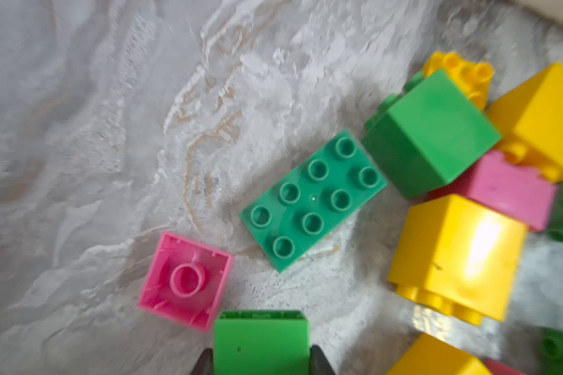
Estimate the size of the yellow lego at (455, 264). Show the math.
Physical size: about 4.4 cm
Edges: (439, 312), (477, 204)
Size in pixels = sqrt((477 - 439)^2 + (312 - 204)^2) = 114 px
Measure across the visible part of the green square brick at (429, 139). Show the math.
Physical size: about 4.2 cm
Edges: (392, 95), (459, 174)
Size in pixels = sqrt((459 - 392)^2 + (174 - 95)^2) = 104 px
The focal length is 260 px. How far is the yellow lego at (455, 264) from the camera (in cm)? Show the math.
Depth = focal length * physical size / size in pixels = 260 * 4.4 / 114 = 10.0 cm
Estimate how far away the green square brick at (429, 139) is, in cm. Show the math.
Depth = focal length * physical size / size in pixels = 260 * 4.2 / 104 = 10.5 cm
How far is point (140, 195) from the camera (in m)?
0.138
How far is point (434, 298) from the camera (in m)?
0.105
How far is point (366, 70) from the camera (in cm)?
14.7
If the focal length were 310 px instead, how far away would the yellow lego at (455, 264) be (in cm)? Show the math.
Depth = focal length * physical size / size in pixels = 310 * 4.4 / 114 = 12.0 cm
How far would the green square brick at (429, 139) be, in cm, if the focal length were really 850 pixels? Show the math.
Depth = focal length * physical size / size in pixels = 850 * 4.2 / 104 = 34.3 cm
